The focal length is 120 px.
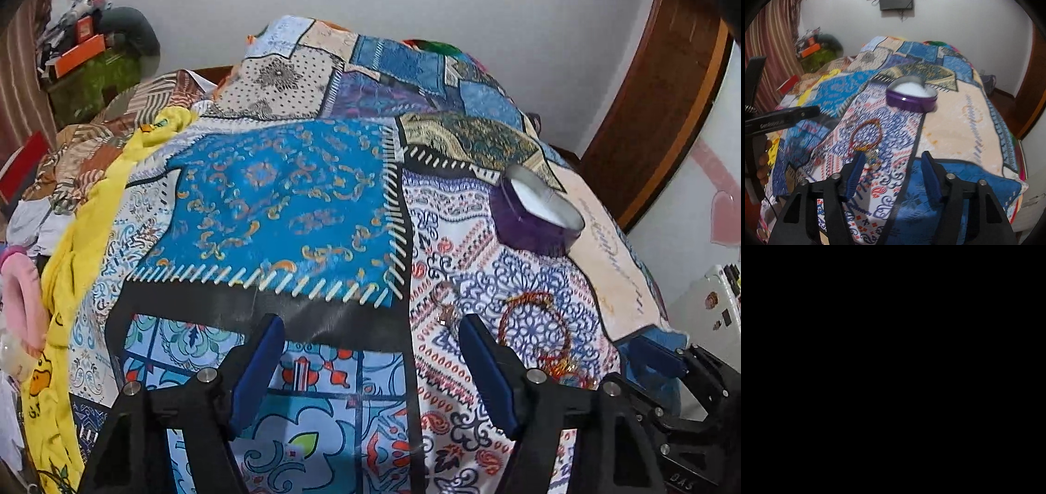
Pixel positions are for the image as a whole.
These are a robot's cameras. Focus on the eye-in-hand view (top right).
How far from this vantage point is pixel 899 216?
0.085m

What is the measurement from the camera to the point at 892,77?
1.043 ft

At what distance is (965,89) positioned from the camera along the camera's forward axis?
0.272 m

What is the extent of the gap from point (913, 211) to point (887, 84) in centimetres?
28.9

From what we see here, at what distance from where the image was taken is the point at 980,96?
25.3 cm

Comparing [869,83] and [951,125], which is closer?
[951,125]

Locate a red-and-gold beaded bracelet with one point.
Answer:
[866, 134]

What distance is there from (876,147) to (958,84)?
0.300 m

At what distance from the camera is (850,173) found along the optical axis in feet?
0.258

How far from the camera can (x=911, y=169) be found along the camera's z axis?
13.1 cm

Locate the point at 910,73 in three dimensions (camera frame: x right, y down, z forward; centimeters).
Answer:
(5.6, -15.2, 32.1)

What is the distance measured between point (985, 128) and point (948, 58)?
61.8 centimetres

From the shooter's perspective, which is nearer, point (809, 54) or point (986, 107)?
point (986, 107)

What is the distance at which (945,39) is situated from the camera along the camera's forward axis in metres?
1.048

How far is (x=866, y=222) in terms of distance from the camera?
8.0 centimetres

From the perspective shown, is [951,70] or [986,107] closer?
[986,107]

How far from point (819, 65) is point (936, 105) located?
1.520 metres

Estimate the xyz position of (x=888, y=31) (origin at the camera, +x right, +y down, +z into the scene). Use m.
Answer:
(-0.035, -1.211, 1.149)

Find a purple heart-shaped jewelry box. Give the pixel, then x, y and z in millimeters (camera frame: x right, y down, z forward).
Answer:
(911, 99), at (36, -45, 198)
